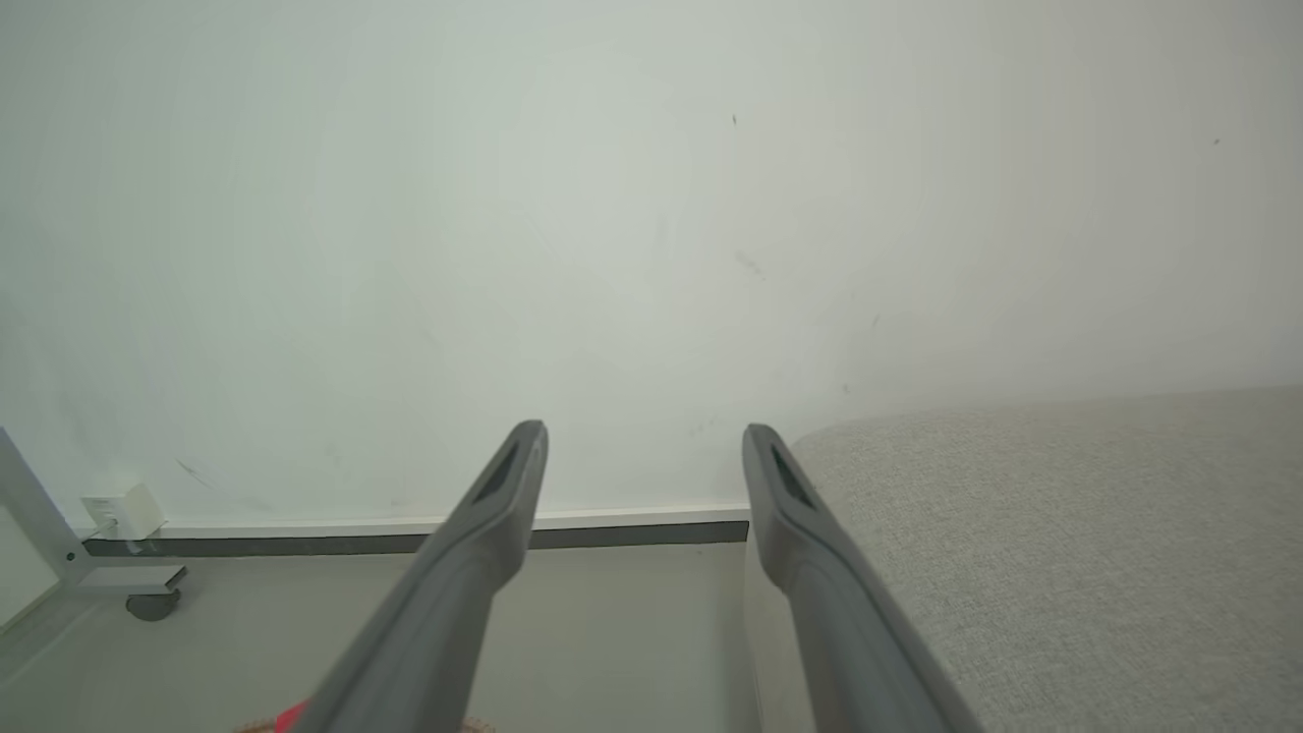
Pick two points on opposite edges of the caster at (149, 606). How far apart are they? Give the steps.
True size ≈ 6.9 cm
Edge pixels: (128, 610), (177, 603)
Size in the image = sqrt((177 - 128)^2 + (610 - 603)^2) = 49 px
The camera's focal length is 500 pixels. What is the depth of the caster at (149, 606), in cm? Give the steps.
Distance from the camera = focal length * true size / size in the image = 500 * 6.9 / 49 = 70.4 cm
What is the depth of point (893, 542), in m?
0.31
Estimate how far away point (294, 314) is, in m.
0.67
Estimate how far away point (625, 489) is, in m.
0.77
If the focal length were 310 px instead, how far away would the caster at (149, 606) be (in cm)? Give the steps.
Distance from the camera = focal length * true size / size in the image = 310 * 6.9 / 49 = 43.7 cm
